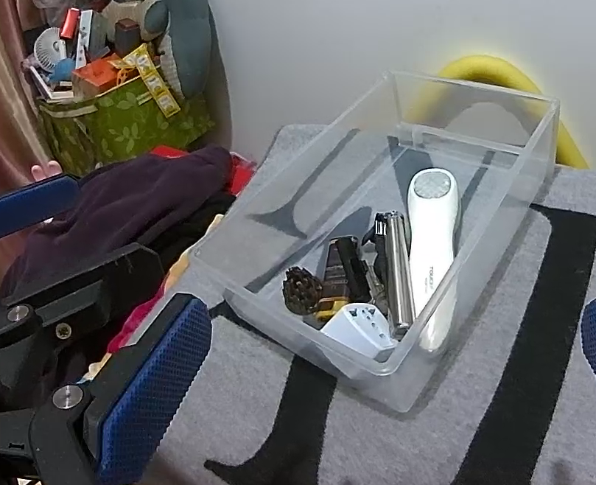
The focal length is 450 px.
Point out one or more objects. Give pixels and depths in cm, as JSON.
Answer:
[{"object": "green bag", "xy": [126, 120], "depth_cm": 131.9}, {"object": "white plug adapter", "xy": [358, 325], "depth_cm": 26.0}, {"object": "pine cone", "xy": [303, 290], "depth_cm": 32.6}]

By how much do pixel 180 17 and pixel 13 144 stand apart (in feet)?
2.58

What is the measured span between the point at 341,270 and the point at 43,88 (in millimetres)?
1549

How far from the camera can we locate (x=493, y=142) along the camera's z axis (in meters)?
0.37

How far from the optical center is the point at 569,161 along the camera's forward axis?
1.04 metres

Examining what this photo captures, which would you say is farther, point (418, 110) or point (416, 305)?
point (418, 110)

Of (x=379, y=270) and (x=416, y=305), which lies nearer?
(x=416, y=305)

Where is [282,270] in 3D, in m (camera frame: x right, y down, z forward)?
(-0.013, 0.022, 0.364)

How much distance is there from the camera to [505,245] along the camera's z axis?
304 millimetres

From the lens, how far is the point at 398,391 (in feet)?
0.75

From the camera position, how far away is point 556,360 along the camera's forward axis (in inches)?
9.41

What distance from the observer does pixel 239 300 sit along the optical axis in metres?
0.28

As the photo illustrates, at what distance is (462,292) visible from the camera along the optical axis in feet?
0.82

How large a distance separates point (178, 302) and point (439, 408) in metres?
0.19

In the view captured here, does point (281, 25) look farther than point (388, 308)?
Yes

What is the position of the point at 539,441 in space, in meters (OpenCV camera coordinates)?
(0.124, 0.115, 0.207)

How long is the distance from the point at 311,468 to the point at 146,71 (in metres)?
1.35

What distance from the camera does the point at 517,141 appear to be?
0.35m
